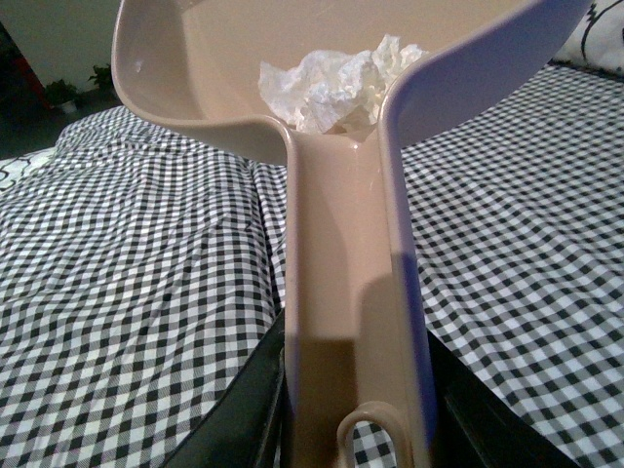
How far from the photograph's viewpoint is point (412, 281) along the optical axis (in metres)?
0.077

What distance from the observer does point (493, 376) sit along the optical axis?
14.66 inches

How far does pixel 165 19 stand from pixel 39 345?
1.216ft

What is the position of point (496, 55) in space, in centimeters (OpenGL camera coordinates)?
(4.9, 4.9, -10.2)

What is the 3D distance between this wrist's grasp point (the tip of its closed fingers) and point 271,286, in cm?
45.2

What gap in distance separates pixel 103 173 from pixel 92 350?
1.674 ft

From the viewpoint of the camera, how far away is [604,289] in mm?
412

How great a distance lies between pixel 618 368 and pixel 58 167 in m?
1.031

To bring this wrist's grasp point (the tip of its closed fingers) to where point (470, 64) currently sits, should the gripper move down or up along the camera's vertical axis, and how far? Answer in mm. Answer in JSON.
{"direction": "up", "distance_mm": 67}

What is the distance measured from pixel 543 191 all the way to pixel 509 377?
1.070 ft

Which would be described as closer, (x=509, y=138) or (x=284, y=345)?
(x=284, y=345)

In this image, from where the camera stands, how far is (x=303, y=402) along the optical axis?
76 millimetres

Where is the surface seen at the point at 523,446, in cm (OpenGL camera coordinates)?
(3.4, -3.3, -6.2)

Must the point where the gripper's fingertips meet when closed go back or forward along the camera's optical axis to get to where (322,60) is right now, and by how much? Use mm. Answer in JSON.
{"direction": "forward", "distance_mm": 74}

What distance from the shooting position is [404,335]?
74 millimetres

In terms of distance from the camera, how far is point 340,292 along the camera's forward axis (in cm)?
9.4

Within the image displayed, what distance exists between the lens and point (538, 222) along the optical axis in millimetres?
515

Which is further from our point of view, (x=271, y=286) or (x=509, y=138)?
(x=509, y=138)

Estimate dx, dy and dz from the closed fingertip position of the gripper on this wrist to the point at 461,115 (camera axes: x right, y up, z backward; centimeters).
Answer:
(3.8, 6.0, -1.9)

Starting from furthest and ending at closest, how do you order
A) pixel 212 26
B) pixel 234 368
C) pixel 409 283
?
1. pixel 234 368
2. pixel 212 26
3. pixel 409 283

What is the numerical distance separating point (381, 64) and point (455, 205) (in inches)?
18.50

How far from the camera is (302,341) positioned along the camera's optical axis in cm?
8.1

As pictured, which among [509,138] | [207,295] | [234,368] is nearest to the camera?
[234,368]

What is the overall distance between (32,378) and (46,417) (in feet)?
0.176

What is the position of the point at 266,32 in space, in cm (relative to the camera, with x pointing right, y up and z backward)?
(-2.4, 11.1, -20.8)

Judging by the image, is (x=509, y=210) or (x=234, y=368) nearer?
(x=234, y=368)

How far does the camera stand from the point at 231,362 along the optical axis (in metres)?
0.372
